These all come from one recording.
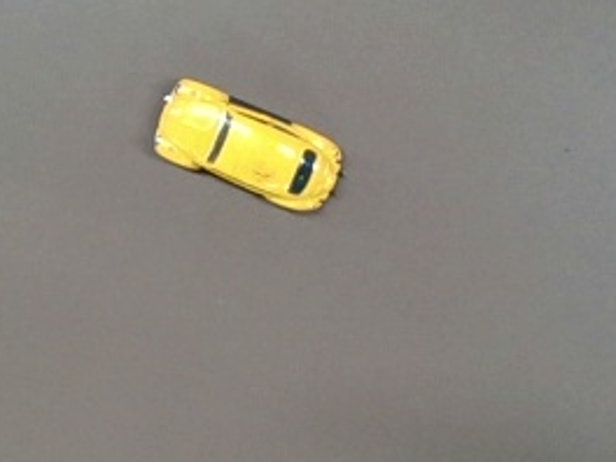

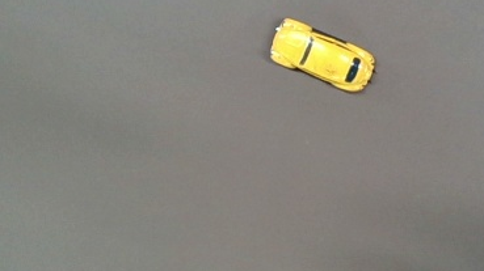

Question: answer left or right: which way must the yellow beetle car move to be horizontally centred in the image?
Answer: Left

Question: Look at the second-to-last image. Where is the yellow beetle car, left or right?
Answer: Left

